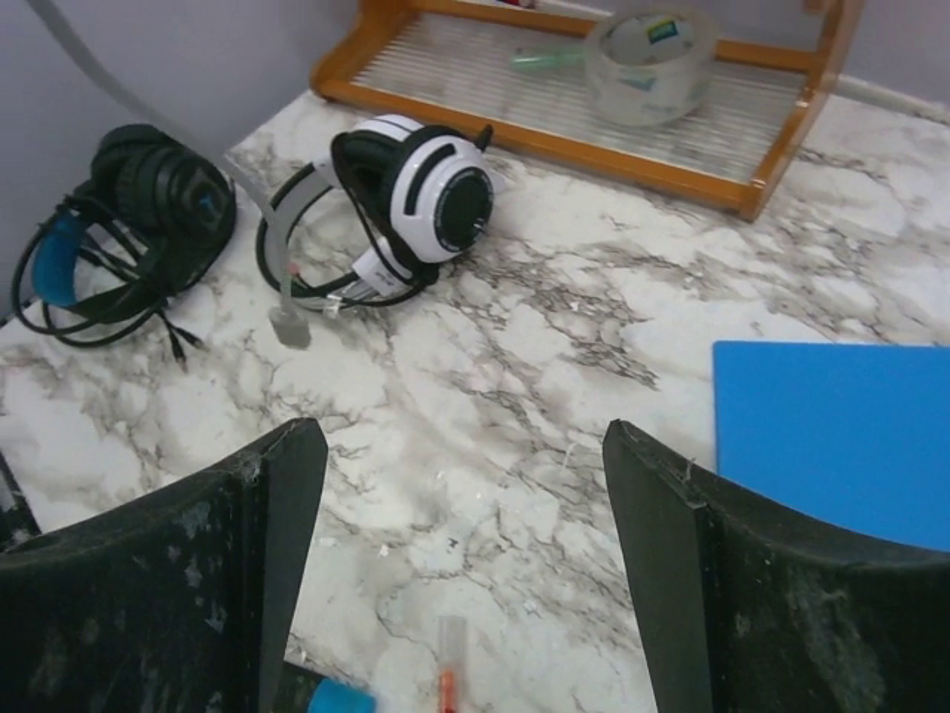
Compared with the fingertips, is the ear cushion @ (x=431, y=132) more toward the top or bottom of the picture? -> Top.
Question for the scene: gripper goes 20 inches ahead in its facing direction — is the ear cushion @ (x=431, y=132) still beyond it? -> No.
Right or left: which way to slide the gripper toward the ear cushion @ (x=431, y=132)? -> Left.
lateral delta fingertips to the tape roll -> Right 6 inches.
